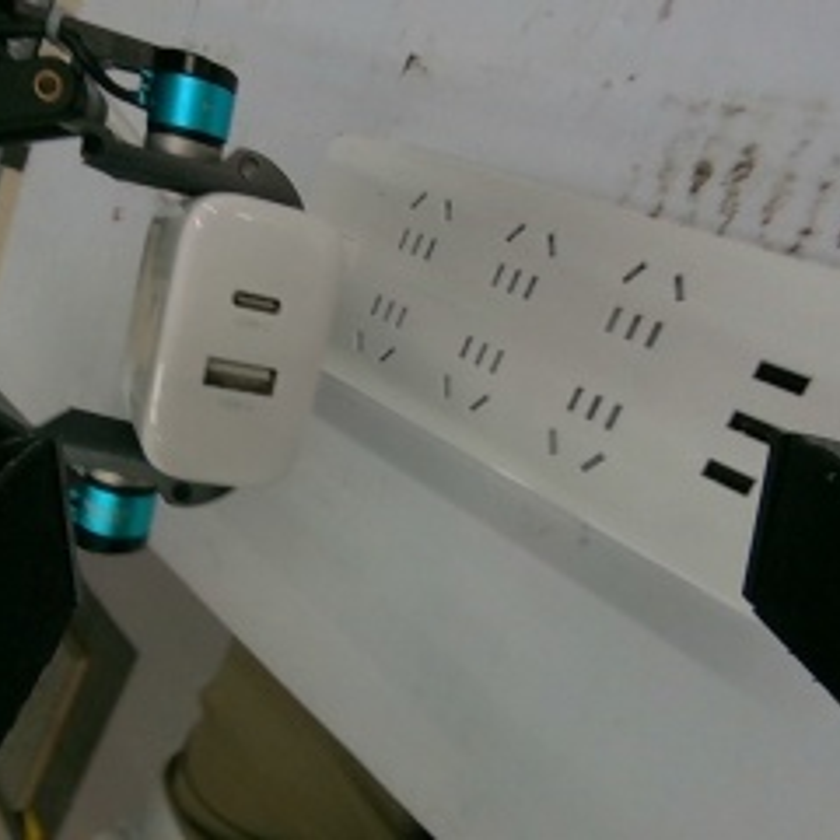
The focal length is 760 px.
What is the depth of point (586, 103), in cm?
26.3
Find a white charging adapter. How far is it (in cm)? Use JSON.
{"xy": [243, 257], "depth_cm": 12.2}
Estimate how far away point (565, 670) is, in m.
0.25
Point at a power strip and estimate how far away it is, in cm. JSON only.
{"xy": [600, 341], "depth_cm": 22.1}
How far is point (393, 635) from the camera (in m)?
0.29
